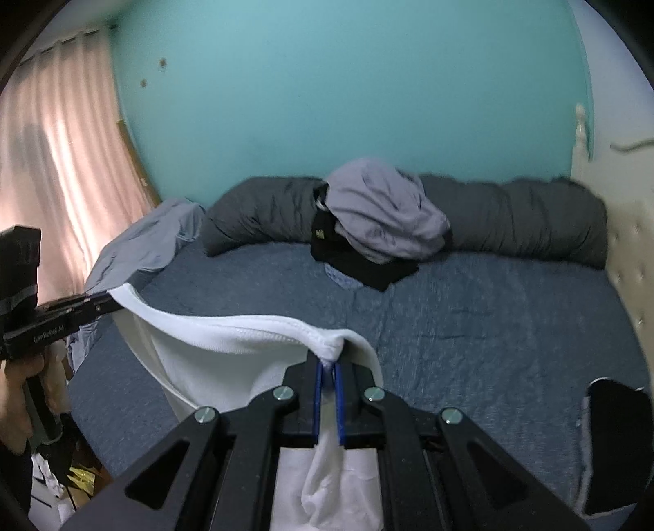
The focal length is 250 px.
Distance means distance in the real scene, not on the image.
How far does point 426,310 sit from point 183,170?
1708 mm

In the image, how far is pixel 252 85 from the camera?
0.95 meters

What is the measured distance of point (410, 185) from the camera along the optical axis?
78.0 centimetres

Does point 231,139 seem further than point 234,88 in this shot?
Yes

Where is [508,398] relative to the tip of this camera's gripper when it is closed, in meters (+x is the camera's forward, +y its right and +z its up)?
(0.258, 0.386, -0.219)

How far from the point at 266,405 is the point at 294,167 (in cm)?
129.8

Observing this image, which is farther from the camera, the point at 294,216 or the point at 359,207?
the point at 294,216

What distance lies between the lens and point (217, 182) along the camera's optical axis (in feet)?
4.60

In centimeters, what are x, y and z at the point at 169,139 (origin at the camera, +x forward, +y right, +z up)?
(127.8, -109.3, 96.3)

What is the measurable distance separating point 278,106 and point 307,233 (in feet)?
2.25

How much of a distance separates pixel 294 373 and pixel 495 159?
1.19 meters

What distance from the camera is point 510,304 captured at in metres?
0.57

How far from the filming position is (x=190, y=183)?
4.819ft

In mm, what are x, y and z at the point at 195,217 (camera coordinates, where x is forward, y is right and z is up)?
(1317, -788, 369)

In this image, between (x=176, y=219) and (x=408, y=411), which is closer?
(x=408, y=411)

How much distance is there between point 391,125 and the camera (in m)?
0.92

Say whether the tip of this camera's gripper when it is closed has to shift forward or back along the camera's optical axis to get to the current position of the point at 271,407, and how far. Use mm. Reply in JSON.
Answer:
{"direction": "back", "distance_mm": 56}

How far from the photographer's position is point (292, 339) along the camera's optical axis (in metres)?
0.12

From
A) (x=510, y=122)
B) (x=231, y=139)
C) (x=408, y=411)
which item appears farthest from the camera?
(x=231, y=139)

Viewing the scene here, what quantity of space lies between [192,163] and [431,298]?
5.258 feet

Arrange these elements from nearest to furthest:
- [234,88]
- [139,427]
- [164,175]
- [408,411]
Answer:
[408,411]
[139,427]
[234,88]
[164,175]

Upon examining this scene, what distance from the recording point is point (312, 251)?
0.91 meters

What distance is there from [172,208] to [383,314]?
1.53 metres

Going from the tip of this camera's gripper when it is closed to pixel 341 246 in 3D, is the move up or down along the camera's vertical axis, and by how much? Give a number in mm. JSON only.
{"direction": "up", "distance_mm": 148}

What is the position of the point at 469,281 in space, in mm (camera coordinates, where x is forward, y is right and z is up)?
(680, 432, -7)

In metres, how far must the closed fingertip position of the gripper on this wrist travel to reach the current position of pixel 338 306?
0.59

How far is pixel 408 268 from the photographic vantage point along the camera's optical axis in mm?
770
